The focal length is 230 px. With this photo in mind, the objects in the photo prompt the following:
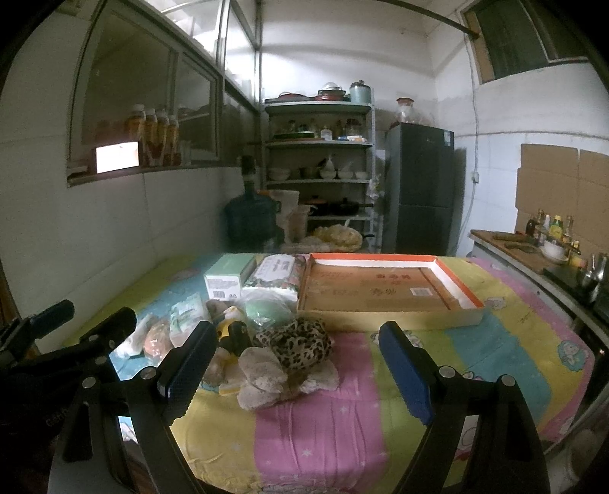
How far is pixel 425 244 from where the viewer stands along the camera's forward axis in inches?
79.74

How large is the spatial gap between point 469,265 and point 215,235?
100.7 cm

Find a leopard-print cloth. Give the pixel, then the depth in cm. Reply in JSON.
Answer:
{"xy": [301, 342], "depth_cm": 23.0}

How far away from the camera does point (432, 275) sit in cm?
46.5

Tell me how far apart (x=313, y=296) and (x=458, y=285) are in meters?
0.282

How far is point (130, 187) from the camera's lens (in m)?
0.461

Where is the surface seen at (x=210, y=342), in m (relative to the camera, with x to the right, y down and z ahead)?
(-0.044, 0.040, 0.104)

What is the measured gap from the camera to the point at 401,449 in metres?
0.146

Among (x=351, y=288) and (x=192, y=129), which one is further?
(x=192, y=129)

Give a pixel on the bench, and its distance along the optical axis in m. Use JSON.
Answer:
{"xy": [316, 437], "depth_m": 0.171}

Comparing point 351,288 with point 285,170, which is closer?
point 351,288

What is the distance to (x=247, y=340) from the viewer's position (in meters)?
0.261

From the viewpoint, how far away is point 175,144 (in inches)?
25.05

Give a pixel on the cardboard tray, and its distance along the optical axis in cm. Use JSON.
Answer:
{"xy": [385, 293], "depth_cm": 40.7}

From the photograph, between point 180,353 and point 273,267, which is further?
point 273,267

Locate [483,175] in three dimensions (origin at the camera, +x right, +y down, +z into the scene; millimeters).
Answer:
(1590, -733, 1475)

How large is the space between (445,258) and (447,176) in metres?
1.690

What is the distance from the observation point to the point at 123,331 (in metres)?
0.118

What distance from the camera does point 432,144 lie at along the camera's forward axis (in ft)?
5.296

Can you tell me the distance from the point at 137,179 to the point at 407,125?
76.96 inches
